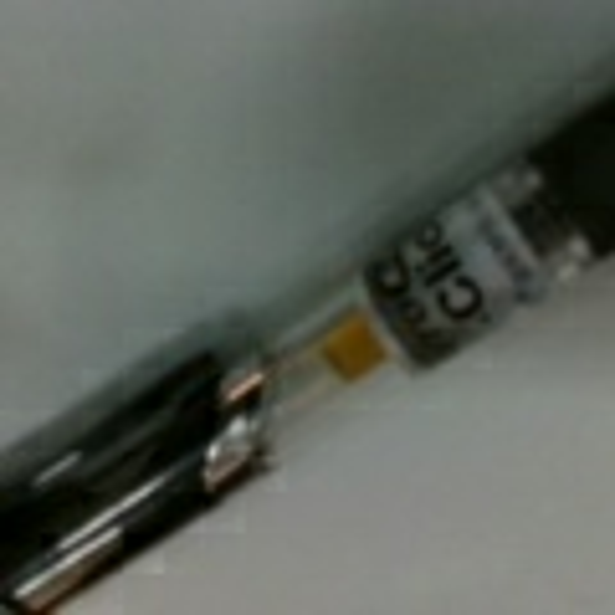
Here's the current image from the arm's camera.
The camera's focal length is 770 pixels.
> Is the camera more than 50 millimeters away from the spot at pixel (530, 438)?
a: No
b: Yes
b: Yes
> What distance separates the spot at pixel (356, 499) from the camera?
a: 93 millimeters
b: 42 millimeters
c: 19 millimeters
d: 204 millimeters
a: 93 millimeters
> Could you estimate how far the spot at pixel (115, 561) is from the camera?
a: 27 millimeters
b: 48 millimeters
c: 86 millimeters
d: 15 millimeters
c: 86 millimeters
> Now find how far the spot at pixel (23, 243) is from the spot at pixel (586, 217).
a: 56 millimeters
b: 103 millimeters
a: 56 millimeters
